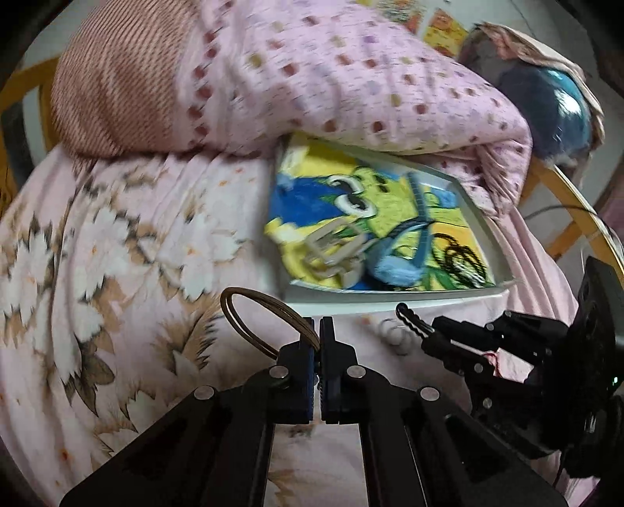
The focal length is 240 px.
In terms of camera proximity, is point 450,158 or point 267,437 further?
point 450,158

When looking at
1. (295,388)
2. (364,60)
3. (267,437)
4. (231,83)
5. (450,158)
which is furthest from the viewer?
(450,158)

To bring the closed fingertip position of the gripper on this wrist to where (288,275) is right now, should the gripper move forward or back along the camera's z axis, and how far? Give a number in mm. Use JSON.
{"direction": "forward", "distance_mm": 49}

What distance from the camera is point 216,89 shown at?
19.1 cm

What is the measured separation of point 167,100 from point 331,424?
1.154ft

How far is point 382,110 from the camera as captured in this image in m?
0.257

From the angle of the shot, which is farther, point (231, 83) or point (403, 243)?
point (403, 243)

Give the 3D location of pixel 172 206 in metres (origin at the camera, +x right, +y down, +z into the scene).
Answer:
(-0.150, -0.060, 0.221)

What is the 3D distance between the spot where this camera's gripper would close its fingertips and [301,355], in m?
0.038

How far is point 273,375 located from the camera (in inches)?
3.04

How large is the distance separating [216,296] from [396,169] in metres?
0.349

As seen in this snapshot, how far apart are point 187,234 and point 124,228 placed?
0.076 metres

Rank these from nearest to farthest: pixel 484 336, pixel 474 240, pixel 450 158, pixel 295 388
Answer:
pixel 295 388 → pixel 484 336 → pixel 474 240 → pixel 450 158

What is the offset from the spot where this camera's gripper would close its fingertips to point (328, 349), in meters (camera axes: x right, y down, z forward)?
(0.007, 0.002, -0.034)

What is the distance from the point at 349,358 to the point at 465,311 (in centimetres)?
23.7

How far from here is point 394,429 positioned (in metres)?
0.050

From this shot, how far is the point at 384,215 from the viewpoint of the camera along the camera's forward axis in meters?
0.310

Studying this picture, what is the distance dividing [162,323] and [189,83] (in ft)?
0.796

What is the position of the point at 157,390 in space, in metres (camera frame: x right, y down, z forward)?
(-0.108, 0.088, 0.122)

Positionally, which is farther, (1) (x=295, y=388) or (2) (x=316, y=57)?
(2) (x=316, y=57)

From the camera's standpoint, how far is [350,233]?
0.746 ft

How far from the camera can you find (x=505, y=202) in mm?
390

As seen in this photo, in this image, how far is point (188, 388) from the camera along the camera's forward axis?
13.4 centimetres

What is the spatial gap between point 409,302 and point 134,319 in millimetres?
256

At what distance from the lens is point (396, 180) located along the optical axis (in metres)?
0.374

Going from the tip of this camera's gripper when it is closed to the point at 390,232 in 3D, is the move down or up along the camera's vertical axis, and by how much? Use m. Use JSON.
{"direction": "up", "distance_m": 0.064}

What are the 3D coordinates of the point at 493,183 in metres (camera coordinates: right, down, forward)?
(0.396, -0.175, 0.395)
